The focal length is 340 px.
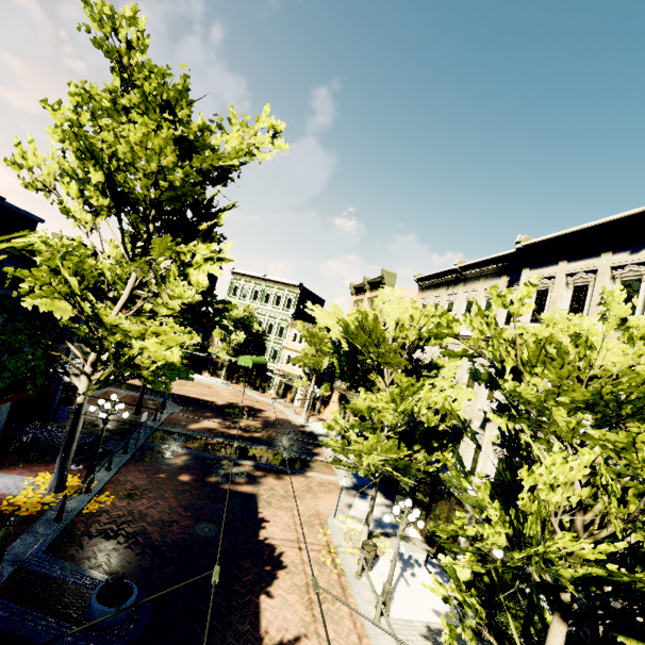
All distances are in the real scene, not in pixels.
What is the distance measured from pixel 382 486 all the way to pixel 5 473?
1872cm

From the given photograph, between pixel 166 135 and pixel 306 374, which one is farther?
pixel 306 374

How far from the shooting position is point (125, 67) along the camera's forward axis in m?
10.6

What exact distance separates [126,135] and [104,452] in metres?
14.5

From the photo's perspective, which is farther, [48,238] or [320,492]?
[320,492]

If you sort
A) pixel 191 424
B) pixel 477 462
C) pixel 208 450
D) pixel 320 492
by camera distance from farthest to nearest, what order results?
1. pixel 191 424
2. pixel 208 450
3. pixel 320 492
4. pixel 477 462

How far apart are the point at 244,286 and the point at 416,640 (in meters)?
40.4

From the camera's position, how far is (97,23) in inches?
392

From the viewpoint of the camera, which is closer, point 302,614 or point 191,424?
point 302,614

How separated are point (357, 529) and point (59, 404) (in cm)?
1836

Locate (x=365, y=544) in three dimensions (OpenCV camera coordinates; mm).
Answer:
(1682, 8617, 13249)

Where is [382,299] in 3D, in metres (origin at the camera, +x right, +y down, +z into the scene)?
(3.03, -1.14, 17.05)

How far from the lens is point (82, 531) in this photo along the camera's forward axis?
1154 cm

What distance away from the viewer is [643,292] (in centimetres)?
971

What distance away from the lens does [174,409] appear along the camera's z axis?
88.5ft

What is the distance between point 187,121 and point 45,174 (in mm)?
6374

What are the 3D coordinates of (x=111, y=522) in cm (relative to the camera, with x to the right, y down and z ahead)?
(-758, 717, 1237)

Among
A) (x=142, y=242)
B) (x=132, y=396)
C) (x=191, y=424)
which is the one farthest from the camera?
(x=142, y=242)

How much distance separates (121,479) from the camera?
50.1 feet

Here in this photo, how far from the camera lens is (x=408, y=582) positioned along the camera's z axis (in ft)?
42.9

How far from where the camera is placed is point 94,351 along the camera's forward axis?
12066 millimetres

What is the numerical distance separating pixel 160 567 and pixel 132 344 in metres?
7.21

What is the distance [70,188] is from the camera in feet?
43.4
